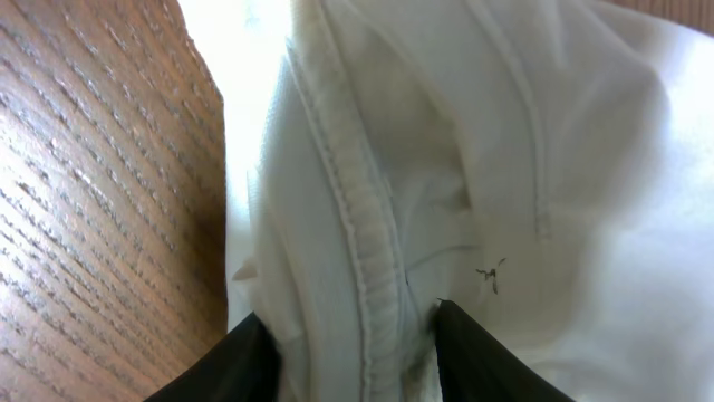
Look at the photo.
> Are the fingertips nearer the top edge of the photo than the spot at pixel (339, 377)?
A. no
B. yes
B. yes
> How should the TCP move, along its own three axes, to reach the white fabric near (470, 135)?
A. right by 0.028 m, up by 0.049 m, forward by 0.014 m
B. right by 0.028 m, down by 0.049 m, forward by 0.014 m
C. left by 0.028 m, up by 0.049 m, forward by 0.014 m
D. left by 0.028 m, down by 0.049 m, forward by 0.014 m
A. right by 0.028 m, up by 0.049 m, forward by 0.014 m
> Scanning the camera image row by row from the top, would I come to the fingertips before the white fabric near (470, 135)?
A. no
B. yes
A. no
